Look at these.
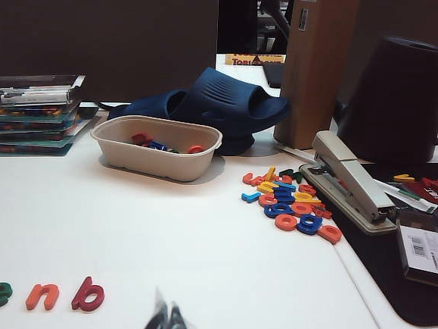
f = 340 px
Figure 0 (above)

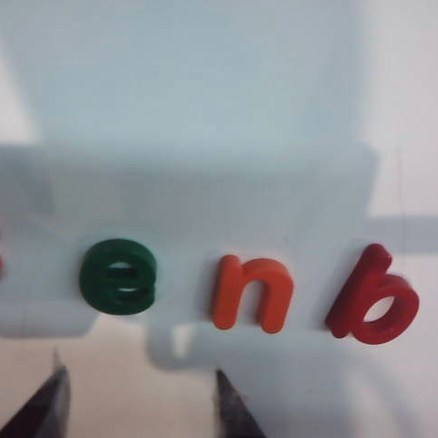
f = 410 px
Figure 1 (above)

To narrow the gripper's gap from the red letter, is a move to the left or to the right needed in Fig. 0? Left.
